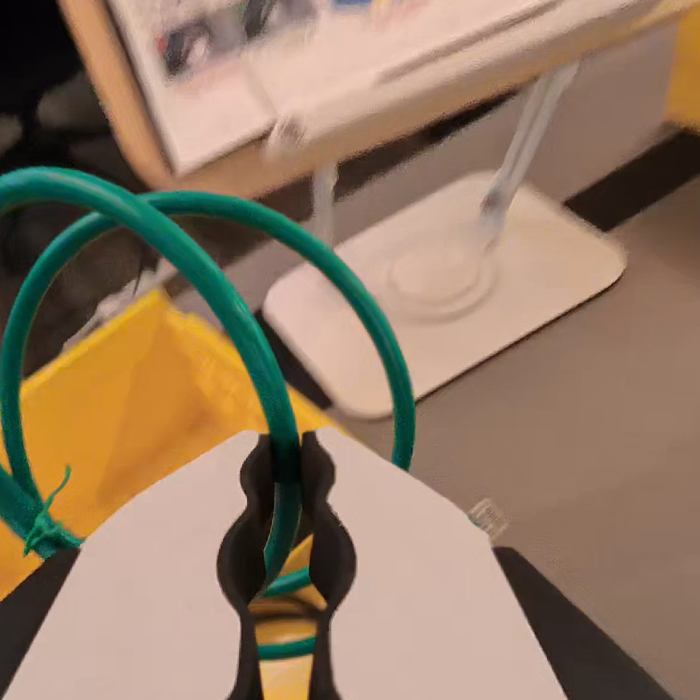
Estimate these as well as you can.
**Can you tell how far point (543, 293) is from the camera? (Unit: cm) Round it.**
In camera coordinates, point (543, 293) has a depth of 49 centimeters.

**Between point (212, 467) and point (334, 73), what's closest to the camera?**
Comparing point (212, 467) with point (334, 73), the nearer to the camera is point (212, 467).

**Which one's further back, point (582, 556) or point (112, 579)?**
Of point (582, 556) and point (112, 579), the more remote from the camera is point (582, 556).

**Estimate the extra distance from the camera to point (325, 30) compared with point (200, 268). (Unit: cm) Round it.**
Seen from the camera, point (325, 30) lies further off than point (200, 268) by about 23 centimeters.

**Tell me how far it is between point (212, 467) and point (112, 579). (Unit: cm) Round it.**
Taking depth into account, point (212, 467) and point (112, 579) are 3 centimeters apart.

**need distance point (582, 556) to point (200, 268)
(Unit: cm) Round it.**
Point (582, 556) and point (200, 268) sit about 30 centimeters from each other.

